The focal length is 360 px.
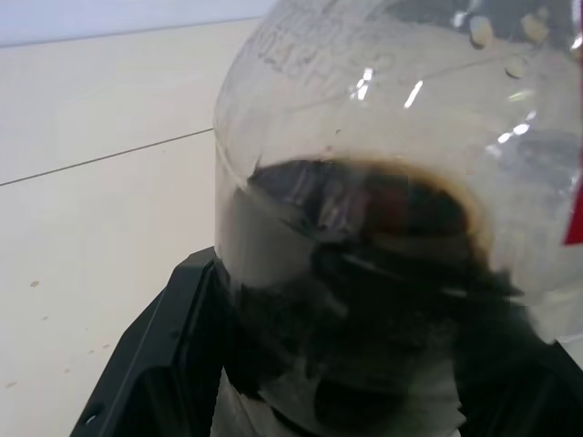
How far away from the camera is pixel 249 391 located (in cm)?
7.6

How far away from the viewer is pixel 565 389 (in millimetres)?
62

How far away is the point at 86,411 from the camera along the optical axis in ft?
0.19

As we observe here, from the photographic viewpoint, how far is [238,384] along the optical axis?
7.8cm

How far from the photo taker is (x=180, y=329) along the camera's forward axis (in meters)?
0.06

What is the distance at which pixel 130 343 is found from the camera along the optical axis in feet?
0.21

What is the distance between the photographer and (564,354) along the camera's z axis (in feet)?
0.22

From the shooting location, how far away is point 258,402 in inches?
2.98

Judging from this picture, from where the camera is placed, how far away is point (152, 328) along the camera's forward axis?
0.07m
